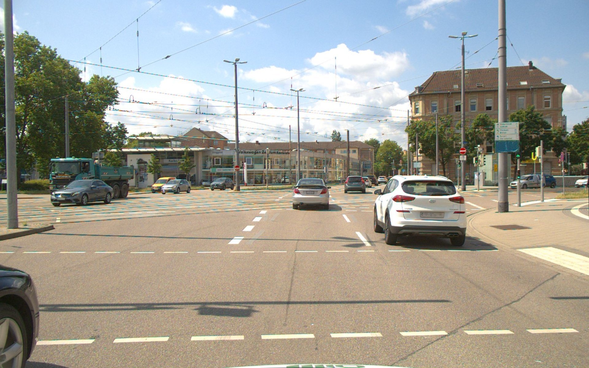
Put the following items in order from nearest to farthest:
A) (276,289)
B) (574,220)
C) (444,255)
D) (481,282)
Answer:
(276,289) → (481,282) → (444,255) → (574,220)

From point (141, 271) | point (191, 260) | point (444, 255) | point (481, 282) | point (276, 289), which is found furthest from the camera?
point (444, 255)

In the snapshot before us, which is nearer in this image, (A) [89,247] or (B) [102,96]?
(A) [89,247]

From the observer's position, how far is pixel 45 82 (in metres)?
62.3

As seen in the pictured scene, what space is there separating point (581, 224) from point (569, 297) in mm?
9700

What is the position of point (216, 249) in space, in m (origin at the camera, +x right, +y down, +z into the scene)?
(-1.84, 1.44, 10.93)

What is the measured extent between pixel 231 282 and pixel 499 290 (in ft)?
12.6

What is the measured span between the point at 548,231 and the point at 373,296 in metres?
9.66

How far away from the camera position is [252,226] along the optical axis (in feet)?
52.0

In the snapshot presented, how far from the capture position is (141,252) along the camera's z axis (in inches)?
406

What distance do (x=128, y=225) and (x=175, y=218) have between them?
2595 mm

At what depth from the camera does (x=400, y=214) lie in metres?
11.1

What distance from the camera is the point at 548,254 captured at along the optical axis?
1027cm

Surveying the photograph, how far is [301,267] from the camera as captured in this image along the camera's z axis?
28.7 ft

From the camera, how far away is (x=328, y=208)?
22558mm

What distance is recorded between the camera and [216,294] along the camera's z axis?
6582 millimetres

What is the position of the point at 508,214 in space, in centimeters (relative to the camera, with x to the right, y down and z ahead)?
(836, 127, 1983)

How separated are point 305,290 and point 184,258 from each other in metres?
3.61

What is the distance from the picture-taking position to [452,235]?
37.3ft

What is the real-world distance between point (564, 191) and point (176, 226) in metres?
27.3

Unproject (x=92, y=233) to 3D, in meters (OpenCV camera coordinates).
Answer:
(-5.71, 1.37, 13.67)

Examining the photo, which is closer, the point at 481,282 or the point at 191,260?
the point at 481,282
